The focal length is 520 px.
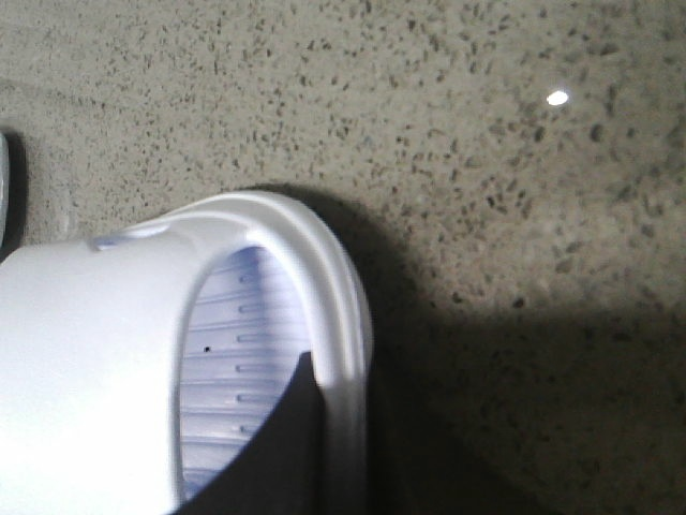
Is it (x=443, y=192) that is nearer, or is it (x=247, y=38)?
(x=443, y=192)

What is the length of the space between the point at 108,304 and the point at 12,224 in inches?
8.81

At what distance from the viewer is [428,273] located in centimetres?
12.3

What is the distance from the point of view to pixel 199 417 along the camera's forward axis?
16.0 centimetres

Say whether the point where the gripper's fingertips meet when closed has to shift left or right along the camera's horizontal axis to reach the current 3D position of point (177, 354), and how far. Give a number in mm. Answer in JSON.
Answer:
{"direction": "left", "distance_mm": 40}

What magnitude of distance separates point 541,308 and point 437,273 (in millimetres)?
25

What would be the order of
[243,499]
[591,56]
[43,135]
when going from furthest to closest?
[43,135] > [591,56] > [243,499]

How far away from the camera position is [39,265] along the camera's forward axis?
0.519 feet

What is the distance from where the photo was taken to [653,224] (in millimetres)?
93

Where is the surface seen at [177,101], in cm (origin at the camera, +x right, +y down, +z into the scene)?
(-6.3, -5.4, 19.6)

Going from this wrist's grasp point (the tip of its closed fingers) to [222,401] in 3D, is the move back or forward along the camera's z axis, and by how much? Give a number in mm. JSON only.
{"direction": "forward", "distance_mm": 40}

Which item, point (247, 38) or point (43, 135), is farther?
point (43, 135)

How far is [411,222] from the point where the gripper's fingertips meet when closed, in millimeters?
41

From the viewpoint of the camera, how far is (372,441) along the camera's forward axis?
0.255 feet

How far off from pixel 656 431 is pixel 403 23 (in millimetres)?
103

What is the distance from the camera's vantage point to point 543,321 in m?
0.10

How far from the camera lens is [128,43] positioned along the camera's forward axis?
8.72 inches

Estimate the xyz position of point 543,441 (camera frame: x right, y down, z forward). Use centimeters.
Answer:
(3.9, 3.9, 10.5)

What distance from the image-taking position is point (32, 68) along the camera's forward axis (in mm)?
293

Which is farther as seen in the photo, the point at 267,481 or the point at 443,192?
the point at 443,192

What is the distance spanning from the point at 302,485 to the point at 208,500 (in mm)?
12

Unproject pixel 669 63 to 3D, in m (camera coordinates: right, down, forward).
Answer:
(0.056, -0.032, 0.092)

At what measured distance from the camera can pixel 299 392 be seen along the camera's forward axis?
0.306 feet

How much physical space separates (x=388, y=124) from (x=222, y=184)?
70mm

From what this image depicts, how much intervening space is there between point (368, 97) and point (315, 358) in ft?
0.23

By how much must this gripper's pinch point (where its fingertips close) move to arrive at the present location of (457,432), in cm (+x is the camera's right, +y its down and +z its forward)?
(2.4, 1.0, 0.0)

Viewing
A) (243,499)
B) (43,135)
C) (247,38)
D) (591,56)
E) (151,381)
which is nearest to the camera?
(243,499)
